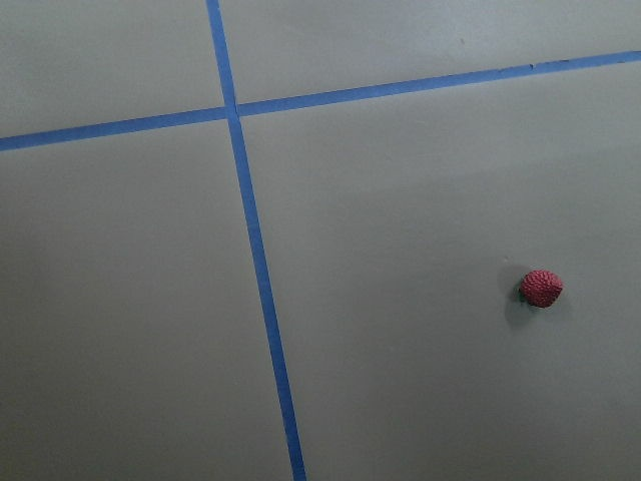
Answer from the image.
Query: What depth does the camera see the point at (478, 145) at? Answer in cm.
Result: 39.9 cm
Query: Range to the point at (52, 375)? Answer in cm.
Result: 34.7 cm
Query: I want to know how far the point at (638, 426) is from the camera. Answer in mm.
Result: 407 mm
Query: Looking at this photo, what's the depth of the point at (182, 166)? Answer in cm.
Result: 36.6 cm
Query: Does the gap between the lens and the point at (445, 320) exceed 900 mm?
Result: No
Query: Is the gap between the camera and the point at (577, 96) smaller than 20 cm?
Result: No
